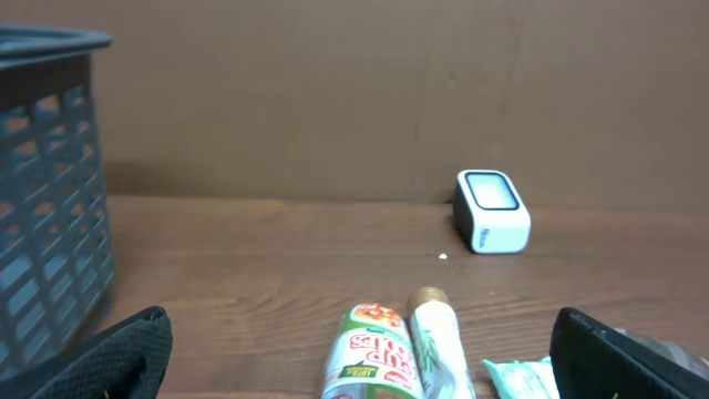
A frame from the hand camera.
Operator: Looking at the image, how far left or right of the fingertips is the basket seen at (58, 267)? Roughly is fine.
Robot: Left by 0.24 meters.
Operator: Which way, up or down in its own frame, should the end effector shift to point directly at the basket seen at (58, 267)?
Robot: Down.
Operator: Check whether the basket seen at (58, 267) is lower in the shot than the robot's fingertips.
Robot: No.
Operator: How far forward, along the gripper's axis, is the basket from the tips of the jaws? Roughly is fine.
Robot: Approximately 0.16 meters.
